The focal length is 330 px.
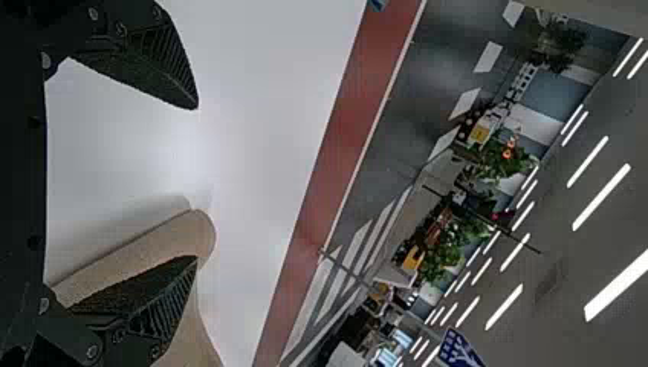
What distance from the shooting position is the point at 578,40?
36.556 ft

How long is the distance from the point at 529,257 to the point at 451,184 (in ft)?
10.05

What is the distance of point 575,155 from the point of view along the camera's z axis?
8016 mm

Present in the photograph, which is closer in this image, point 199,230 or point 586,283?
point 199,230

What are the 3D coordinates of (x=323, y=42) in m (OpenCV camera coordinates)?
(-0.001, -0.176, 0.416)

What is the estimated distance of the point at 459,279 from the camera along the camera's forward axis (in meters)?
9.73

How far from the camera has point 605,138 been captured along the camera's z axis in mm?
6602

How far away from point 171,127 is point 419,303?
11.15 meters

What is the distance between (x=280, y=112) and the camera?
421mm

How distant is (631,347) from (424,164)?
3.94 metres

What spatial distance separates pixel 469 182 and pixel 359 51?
7989 mm

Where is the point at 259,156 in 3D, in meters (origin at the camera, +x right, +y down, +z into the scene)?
(-0.085, -0.033, 0.434)

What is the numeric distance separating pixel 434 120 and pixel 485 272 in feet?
16.98

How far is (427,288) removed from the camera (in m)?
10.30

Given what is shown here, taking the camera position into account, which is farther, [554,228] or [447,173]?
[447,173]

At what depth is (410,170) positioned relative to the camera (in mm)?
5474

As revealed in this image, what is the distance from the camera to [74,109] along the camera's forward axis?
0.741 ft

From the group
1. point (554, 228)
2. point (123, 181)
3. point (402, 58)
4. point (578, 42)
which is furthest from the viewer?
point (578, 42)

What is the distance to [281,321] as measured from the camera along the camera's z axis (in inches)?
152.26

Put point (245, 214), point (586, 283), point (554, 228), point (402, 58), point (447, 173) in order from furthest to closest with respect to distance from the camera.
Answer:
point (447, 173)
point (554, 228)
point (586, 283)
point (402, 58)
point (245, 214)

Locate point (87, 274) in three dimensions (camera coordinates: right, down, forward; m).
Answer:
(-0.208, 0.081, 0.288)

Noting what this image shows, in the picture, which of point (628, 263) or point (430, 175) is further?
point (430, 175)

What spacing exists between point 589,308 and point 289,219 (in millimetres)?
4070
